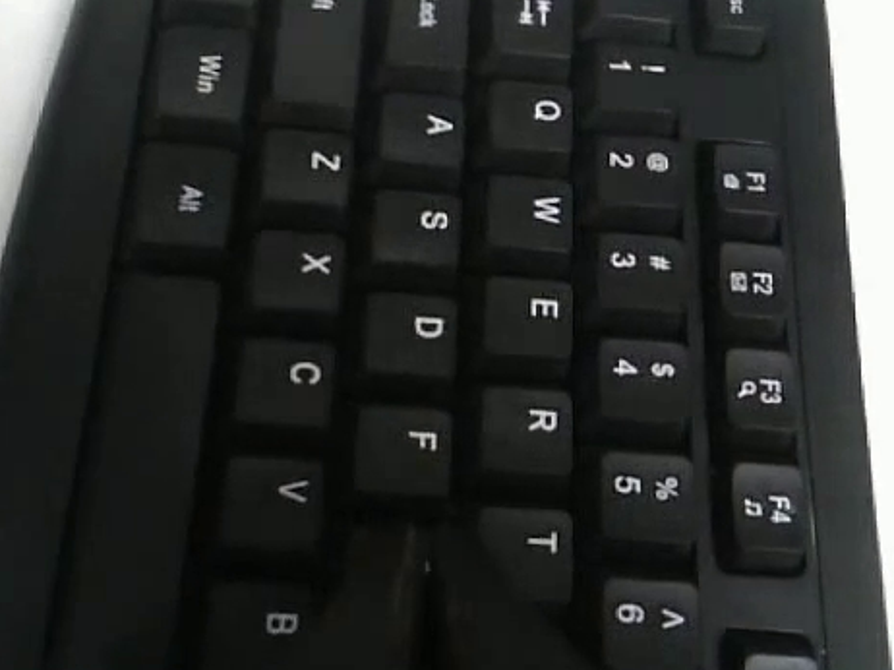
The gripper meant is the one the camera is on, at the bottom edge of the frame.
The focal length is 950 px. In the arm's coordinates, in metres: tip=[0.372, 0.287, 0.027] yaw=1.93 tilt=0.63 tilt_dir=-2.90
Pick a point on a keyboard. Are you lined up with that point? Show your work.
Keyboard: pixel (418, 237)
Going straight down, the gripper lands at: (411, 644)
Gap right in the image ≈ 0.000 m
Gap up in the image ≈ 0.064 m
Image right, in the arm's axes = (cos(yaw), sin(yaw)) = (cos(1.93), sin(1.93)) = (-0.352, 0.936)
Image up, in the arm's axes = (-sin(yaw), cos(yaw)) = (-0.936, -0.352)
Move = gap right × image right + gap up × image up = 0.000 × (-0.352, 0.936) + 0.064 × (-0.936, -0.352) = (-0.060, -0.023) m
New position = tip + move = (0.372, 0.287) + (-0.060, -0.023) = (0.312, 0.264) m
Length of the move = √((-0.060)² + (-0.023)²) = 0.064 m
Lined up (within 0.02 m)? 0.064 ≥ 0.02, so no
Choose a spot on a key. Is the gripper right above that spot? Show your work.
Key: pixel (320, 39)
Going straight down, the gripper lands at: (411, 644)
Gap right in the image ≈ -0.017 m
Gap up in the image ≈ 0.102 m
Image right, in the arm's axes = (cos(yaw), sin(yaw)) = (cos(1.93), sin(1.93)) = (-0.352, 0.936)
Image up, in the arm's axes = (-sin(yaw), cos(yaw)) = (-0.936, -0.352)
Move = gap right × image right + gap up × image up = -0.017 × (-0.352, 0.936) + 0.102 × (-0.936, -0.352) = (-0.089, -0.052) m
New position = tip + move = (0.372, 0.287) + (-0.089, -0.052) = (0.283, 0.235) m
Length of the move = √((-0.089)² + (-0.052)²) = 0.103 m
Lined up (within 0.02 m)? 0.103 ≥ 0.02, so no
